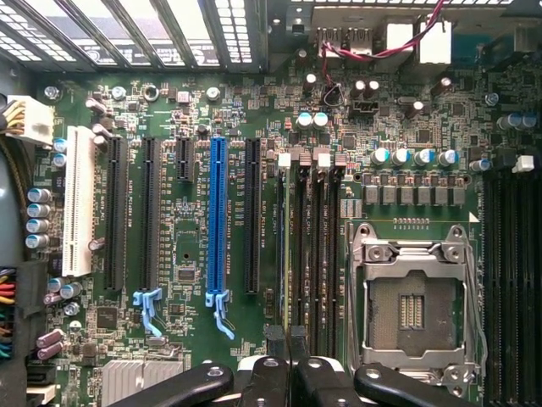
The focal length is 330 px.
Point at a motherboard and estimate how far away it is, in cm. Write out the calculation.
Pixel: (221, 208)
Opposite edges: (29, 235), (486, 231)
Apparent size = √((486 - 29)² + (235 - 231)²) = 457 px
Physical size ≈ 27.3 cm
Depth = focal length · physical size / apparent size = 330 · 27.3 / 457 = 19.7 cm
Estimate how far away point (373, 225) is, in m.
0.20
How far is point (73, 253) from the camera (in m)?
0.19
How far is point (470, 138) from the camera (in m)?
0.20
